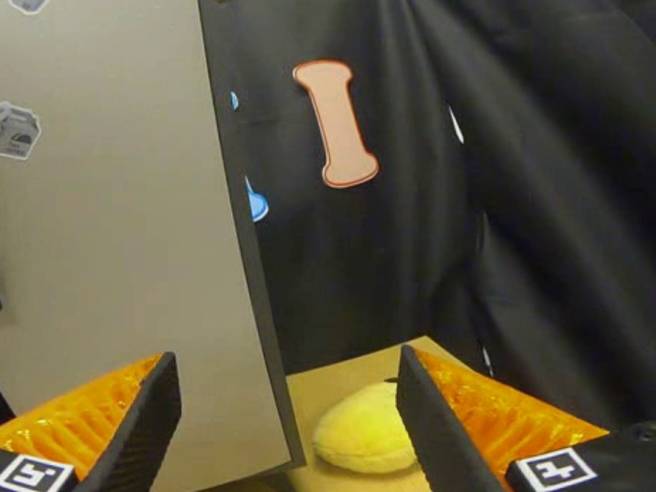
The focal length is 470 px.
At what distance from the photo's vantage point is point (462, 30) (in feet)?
3.145

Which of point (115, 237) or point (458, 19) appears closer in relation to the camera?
point (115, 237)

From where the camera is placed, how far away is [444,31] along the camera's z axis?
99.1 cm

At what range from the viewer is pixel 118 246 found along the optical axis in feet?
1.083

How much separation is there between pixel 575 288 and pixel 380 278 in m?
0.448

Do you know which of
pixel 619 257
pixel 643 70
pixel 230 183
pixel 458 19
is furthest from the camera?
pixel 458 19

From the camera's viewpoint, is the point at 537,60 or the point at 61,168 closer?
the point at 61,168

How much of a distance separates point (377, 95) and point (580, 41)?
504mm

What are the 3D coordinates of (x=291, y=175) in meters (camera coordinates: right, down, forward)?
(-0.074, -0.161, 0.898)

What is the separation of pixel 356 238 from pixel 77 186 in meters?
0.739

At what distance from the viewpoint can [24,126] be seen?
0.272 metres

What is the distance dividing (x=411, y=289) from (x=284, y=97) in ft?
1.951

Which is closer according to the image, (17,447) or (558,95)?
(17,447)

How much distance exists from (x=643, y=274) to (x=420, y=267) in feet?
1.750

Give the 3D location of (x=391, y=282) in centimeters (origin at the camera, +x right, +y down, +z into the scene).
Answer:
(15.2, 10.2, 107.0)

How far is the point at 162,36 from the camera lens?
299 mm

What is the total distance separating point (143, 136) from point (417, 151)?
85.3cm

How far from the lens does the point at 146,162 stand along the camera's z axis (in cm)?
32.3

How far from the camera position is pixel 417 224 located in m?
1.077

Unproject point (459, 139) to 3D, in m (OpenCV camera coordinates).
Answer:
(0.339, -0.293, 1.080)

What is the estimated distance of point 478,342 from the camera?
1170 millimetres

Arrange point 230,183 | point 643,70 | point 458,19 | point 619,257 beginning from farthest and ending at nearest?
point 458,19
point 619,257
point 643,70
point 230,183

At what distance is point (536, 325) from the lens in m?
1.000
